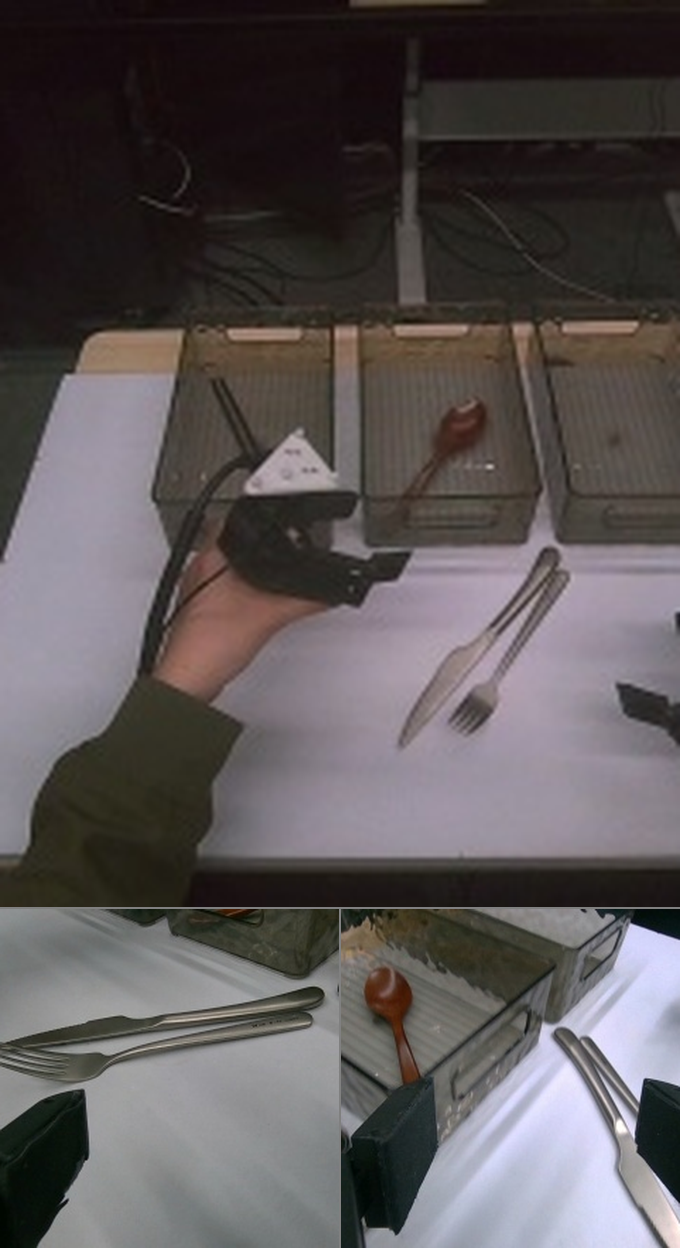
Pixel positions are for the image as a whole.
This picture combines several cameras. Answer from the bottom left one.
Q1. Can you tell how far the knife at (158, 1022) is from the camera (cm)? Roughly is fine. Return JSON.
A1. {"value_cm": 21}

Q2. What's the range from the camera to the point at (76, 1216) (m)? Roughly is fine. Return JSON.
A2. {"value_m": 0.14}

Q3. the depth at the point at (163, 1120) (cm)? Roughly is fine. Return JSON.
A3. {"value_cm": 16}

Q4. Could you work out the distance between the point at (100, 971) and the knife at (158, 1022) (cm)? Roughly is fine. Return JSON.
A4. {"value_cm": 11}

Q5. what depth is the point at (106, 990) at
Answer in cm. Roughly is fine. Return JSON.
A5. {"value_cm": 26}

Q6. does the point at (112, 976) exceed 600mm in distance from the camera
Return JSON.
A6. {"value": false}

